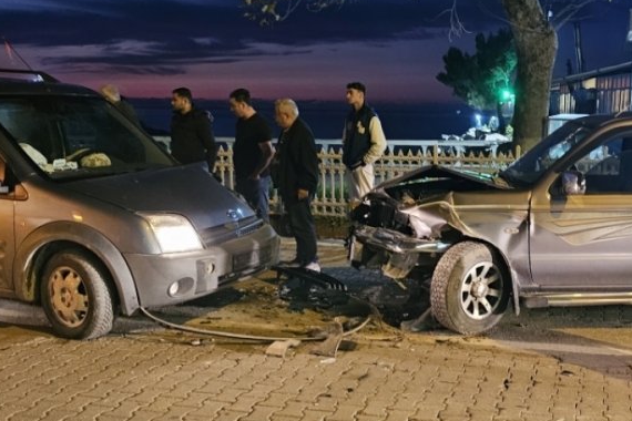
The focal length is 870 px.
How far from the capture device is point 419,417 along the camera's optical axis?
4.96 metres

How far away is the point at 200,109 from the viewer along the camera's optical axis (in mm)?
10199

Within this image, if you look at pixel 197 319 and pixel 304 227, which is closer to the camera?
pixel 197 319

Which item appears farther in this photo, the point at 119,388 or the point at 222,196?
the point at 222,196

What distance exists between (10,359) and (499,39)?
116 ft

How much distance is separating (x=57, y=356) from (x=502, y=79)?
116ft

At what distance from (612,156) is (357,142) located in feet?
10.5

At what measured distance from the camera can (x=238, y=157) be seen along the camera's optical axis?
9.62m

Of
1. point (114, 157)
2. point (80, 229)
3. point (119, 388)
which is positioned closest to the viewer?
point (119, 388)

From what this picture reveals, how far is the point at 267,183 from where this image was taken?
10113mm

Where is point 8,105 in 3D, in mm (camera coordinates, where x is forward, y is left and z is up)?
(7347, 2584, 879)

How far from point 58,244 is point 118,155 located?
130cm

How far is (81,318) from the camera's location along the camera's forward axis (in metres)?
6.69

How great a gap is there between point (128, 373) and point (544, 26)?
7.98 metres

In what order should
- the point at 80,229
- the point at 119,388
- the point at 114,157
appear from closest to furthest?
the point at 119,388, the point at 80,229, the point at 114,157

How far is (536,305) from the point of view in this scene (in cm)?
684

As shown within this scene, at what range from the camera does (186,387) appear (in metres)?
5.54

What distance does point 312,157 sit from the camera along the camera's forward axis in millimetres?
8725

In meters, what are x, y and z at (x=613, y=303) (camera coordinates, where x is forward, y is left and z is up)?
(6.87, -2.38, -0.74)

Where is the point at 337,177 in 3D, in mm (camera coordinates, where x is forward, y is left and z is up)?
(14540, -363, 548)

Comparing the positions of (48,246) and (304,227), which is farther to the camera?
(304,227)

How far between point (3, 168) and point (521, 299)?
4246mm

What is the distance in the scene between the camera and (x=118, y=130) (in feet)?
26.4
